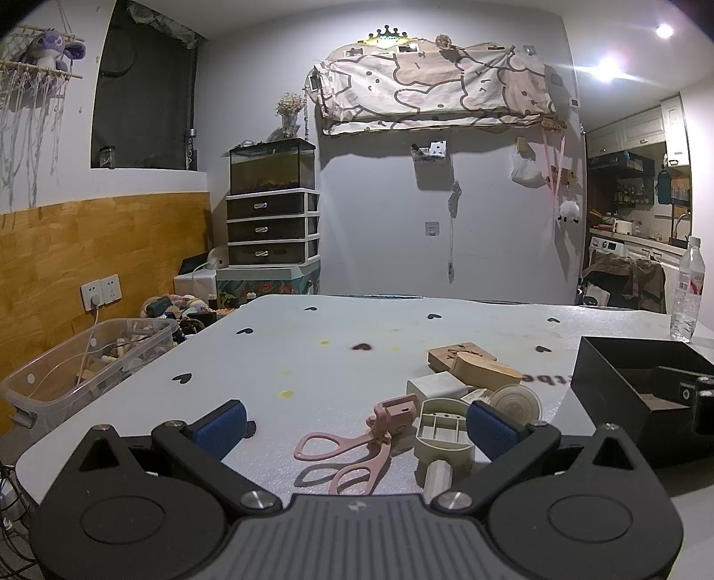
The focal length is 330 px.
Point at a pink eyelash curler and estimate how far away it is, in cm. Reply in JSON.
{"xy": [353, 442], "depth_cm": 27.8}
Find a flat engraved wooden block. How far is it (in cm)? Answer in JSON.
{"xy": [444, 354], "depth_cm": 43.3}
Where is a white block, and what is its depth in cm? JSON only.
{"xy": [435, 386], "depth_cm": 34.2}
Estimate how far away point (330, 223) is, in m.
1.388
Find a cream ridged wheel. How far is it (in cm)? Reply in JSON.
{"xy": [518, 402], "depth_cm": 28.7}
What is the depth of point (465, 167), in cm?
118.8
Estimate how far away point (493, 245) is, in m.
1.269
